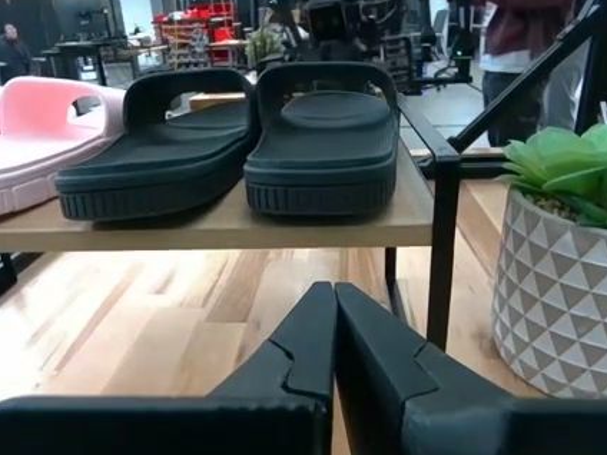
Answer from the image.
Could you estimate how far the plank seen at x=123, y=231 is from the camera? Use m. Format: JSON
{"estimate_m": 0.228}
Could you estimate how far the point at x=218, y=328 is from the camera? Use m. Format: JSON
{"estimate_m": 0.401}
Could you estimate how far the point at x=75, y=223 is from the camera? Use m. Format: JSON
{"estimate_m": 0.242}
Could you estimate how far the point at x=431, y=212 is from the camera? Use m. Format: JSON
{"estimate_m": 0.229}
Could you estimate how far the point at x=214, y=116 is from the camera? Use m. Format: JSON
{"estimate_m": 0.360}
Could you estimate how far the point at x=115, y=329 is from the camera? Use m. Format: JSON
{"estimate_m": 0.406}
